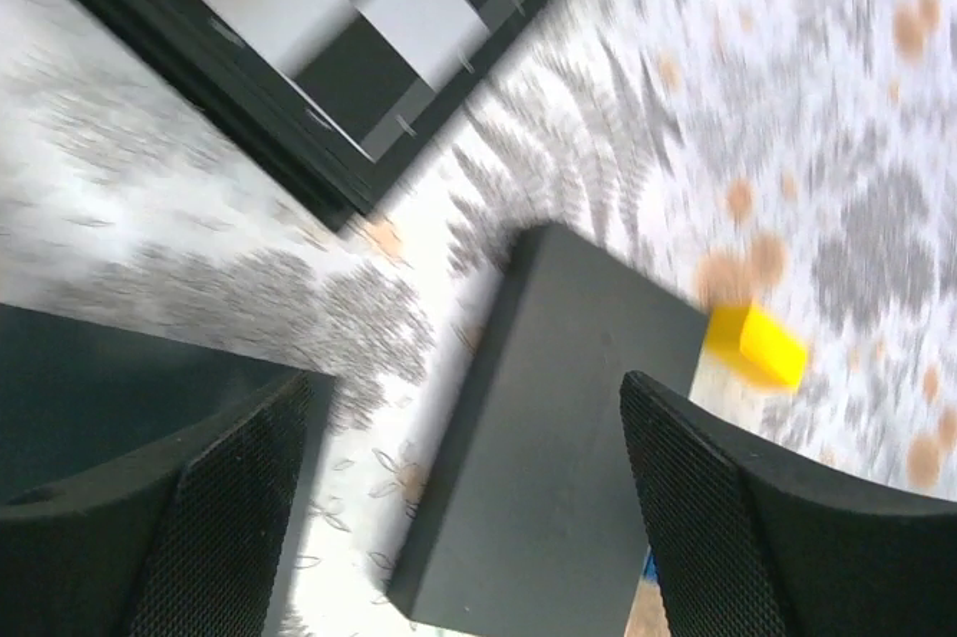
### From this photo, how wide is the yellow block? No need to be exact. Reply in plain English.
Maybe 3 cm.

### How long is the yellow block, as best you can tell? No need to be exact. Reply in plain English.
I make the yellow block about 6 cm.

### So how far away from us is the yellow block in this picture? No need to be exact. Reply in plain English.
30 cm from the camera.

